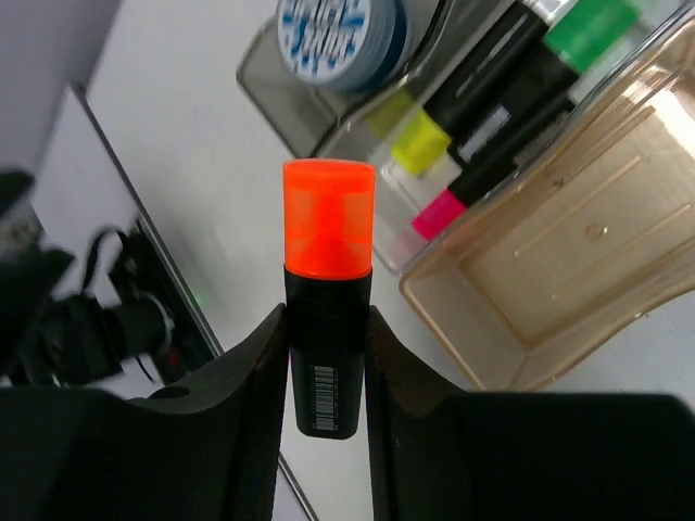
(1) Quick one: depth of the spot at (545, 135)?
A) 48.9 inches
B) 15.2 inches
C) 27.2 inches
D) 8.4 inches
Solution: D)
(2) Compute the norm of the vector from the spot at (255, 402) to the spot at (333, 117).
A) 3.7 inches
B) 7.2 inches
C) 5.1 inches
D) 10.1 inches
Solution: D)
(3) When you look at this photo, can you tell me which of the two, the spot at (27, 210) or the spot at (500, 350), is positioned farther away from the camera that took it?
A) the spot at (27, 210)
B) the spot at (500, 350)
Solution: A)
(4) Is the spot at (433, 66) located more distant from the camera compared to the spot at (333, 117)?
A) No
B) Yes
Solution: A)
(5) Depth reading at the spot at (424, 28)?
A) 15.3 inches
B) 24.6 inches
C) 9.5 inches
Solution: C)
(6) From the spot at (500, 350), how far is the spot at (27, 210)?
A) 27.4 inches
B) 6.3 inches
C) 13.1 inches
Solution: A)
